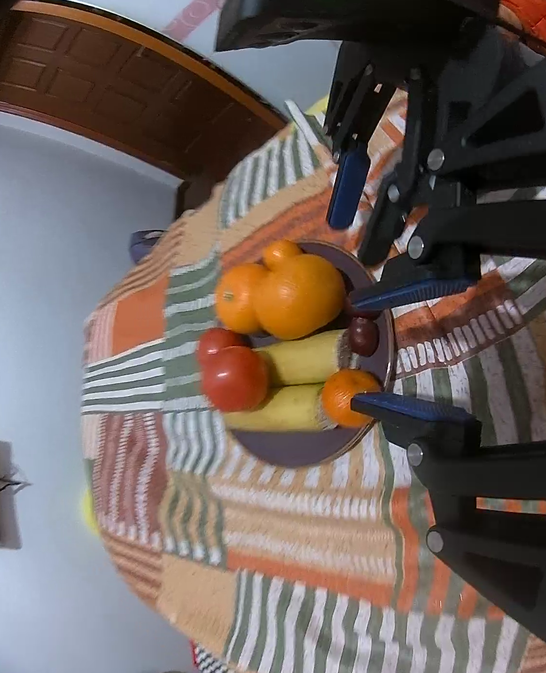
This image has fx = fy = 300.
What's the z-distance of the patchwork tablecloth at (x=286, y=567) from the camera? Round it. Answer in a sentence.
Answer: The range from the camera to the patchwork tablecloth at (x=286, y=567) is 22 centimetres.
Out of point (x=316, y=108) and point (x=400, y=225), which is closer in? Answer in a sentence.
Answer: Comparing point (x=316, y=108) with point (x=400, y=225), the nearer to the camera is point (x=400, y=225).
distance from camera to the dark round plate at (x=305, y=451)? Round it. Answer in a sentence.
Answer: Judging by eye, the dark round plate at (x=305, y=451) is 22 centimetres from the camera.
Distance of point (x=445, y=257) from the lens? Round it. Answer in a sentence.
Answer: From the viewpoint of this photo, point (x=445, y=257) is 7 centimetres away.
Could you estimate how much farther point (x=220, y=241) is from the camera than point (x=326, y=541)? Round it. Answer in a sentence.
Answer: Point (x=220, y=241) is farther from the camera than point (x=326, y=541) by 18 centimetres.
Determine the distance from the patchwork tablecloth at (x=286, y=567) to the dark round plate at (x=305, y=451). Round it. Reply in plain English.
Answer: Straight-line distance, the patchwork tablecloth at (x=286, y=567) to the dark round plate at (x=305, y=451): 13 centimetres.
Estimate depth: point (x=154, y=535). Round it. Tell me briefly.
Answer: The range from the camera to point (x=154, y=535) is 31 centimetres.
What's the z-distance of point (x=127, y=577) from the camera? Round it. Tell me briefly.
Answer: Point (x=127, y=577) appears at a camera distance of 30 centimetres.
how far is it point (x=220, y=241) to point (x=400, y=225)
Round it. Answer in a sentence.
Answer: The vector from point (x=220, y=241) to point (x=400, y=225) has a length of 29 centimetres.
